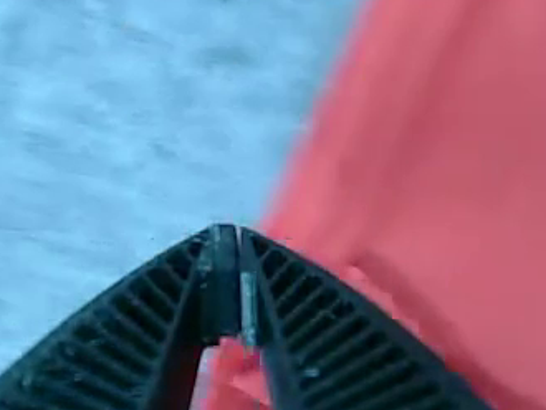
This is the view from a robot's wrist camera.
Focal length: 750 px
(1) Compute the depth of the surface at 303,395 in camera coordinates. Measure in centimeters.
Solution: 9.2 cm
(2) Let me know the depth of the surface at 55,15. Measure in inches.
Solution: 6.0 in
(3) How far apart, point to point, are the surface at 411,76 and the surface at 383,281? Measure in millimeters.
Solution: 44 mm
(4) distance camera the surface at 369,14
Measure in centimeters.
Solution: 15.1 cm
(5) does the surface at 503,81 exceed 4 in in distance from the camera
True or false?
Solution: true
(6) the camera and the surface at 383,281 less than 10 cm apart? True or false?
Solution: false
